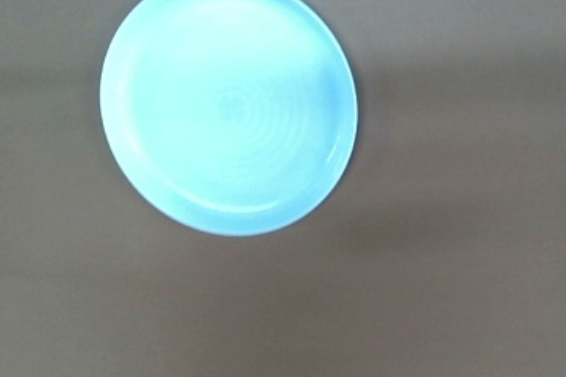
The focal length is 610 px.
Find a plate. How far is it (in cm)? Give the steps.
Position in the image: (230, 94)
Edge pixels: (100, 104), (355, 104)
Apparent span = 355 - 100 = 255 px
Physical span: about 18.4 cm
Distance from the camera = focal length * physical span / apparent span = 610 * 18.4 / 255 = 44.0 cm
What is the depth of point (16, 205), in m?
0.489
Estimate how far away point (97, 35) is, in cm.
43.3
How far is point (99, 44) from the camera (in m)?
0.436
